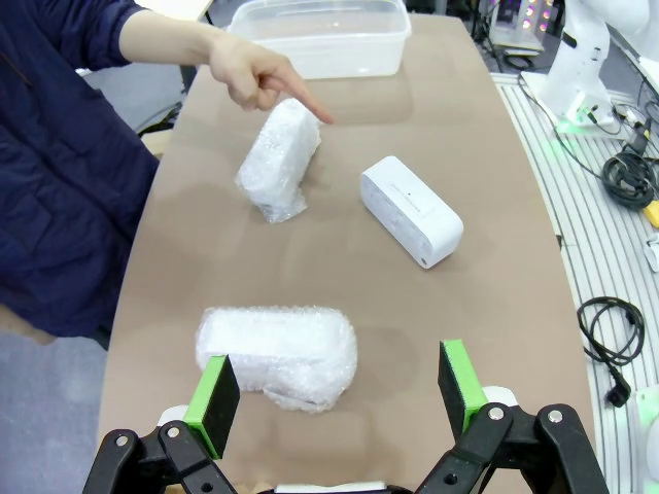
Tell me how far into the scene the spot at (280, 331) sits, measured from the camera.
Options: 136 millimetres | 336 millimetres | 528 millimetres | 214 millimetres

336 millimetres

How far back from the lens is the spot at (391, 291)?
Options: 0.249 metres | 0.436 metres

0.436 metres

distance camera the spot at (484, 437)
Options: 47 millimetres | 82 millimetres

82 millimetres

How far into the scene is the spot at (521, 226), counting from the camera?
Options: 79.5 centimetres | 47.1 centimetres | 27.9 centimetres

47.1 centimetres

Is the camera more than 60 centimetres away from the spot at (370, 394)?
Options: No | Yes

No

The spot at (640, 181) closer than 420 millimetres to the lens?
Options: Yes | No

No

